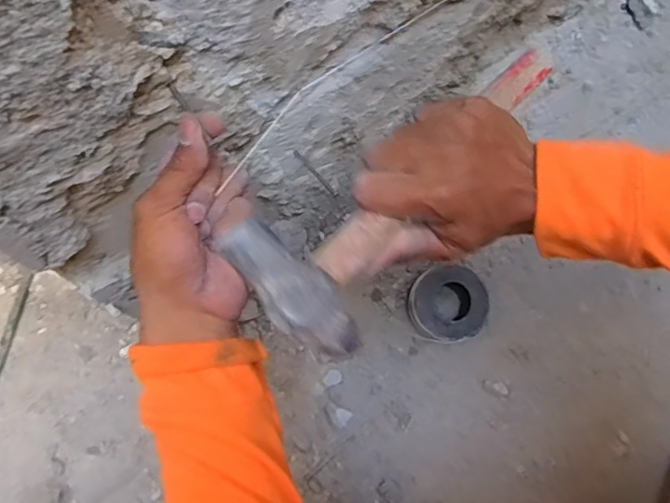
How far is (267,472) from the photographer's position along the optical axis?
370mm

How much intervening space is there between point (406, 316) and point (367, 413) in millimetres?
116

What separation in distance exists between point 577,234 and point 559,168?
1.69 inches

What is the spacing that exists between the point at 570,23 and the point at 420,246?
512 millimetres

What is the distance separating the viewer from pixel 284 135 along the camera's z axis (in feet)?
1.663

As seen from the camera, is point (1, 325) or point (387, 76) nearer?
point (387, 76)

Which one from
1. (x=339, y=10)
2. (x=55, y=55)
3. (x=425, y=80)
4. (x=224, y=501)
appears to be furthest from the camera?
(x=425, y=80)

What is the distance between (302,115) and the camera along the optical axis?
50.1cm

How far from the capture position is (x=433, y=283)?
649 millimetres

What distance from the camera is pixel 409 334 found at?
0.661m

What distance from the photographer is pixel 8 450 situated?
610mm

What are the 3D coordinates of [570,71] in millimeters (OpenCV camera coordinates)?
(294, -225, 692)

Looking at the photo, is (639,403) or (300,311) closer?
(300,311)

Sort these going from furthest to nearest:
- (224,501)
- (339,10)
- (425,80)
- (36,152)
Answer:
1. (425,80)
2. (339,10)
3. (224,501)
4. (36,152)

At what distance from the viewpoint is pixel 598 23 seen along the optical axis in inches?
27.68

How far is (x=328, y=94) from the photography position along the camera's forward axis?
501 millimetres

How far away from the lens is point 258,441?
371mm

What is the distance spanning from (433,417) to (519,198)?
0.364 meters

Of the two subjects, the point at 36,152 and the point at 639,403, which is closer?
the point at 36,152

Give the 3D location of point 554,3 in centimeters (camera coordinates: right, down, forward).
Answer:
(25.0, -28.2, 63.0)

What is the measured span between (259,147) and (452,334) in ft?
0.973

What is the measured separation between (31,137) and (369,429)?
0.452 m

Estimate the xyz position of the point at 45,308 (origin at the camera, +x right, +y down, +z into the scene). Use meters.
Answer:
(-0.305, 0.060, 0.637)
